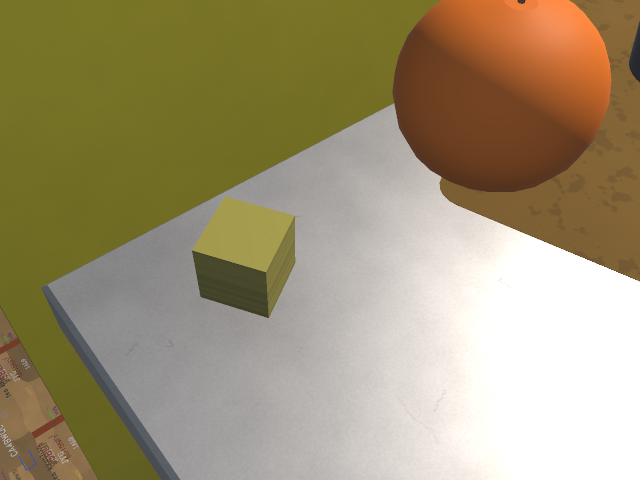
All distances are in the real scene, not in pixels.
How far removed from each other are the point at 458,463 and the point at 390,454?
2.0 cm

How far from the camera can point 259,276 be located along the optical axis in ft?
0.72

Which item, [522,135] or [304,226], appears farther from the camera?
[304,226]

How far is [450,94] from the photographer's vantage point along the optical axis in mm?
231

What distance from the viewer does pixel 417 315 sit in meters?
0.24

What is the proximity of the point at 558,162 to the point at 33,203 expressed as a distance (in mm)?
321

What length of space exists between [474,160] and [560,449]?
97 mm

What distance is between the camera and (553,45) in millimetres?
225

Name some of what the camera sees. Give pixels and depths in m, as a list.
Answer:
- block [245, 256]: 0.220 m

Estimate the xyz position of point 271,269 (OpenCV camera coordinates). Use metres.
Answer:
(-0.015, 0.009, 0.222)

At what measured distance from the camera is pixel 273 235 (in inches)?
8.91

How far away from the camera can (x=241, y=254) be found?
221 millimetres

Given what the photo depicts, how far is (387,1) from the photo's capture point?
52.8cm

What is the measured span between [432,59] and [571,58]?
0.04 meters

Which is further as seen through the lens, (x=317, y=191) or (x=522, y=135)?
(x=317, y=191)

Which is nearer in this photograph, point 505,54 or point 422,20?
point 505,54

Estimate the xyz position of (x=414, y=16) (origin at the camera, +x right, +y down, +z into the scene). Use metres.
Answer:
(0.076, -0.179, 0.560)

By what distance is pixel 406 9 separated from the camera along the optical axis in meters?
0.55
